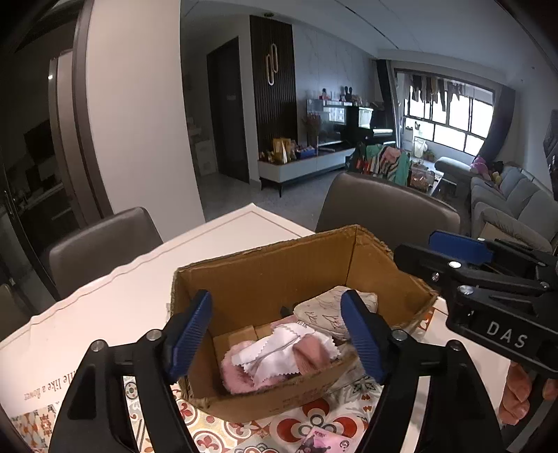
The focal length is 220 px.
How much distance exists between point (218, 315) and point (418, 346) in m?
0.249

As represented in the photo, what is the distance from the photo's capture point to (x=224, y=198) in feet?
8.381

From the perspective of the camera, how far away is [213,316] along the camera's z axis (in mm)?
263

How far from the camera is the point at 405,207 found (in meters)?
0.422

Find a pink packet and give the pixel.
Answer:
(321, 441)

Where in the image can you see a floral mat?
(313, 422)

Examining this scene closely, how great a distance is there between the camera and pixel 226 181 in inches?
121.04

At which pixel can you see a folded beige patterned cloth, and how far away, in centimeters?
(331,314), 21.1 centimeters

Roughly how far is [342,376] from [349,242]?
16.8cm

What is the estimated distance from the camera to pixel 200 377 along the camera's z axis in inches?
5.86

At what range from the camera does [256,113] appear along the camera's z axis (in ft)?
7.107

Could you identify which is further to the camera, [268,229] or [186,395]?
[268,229]

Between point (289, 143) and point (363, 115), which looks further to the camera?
point (363, 115)

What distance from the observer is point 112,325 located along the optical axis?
0.296 metres

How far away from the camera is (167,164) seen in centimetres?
112.8

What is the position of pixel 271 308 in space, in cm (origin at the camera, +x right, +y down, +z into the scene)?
(-0.7, 10.0, 29.0)

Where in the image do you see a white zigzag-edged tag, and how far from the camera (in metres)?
[279,355], 0.198 metres

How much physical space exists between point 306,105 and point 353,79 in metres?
1.434

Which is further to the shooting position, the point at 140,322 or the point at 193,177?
the point at 193,177

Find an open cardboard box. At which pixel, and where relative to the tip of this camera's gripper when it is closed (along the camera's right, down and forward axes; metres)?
(265, 275), offset (-0.013, 0.011, 0.121)

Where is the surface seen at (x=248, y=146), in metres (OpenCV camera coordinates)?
(-0.357, -1.147, 2.545)

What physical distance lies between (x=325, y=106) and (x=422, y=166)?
175.4 centimetres
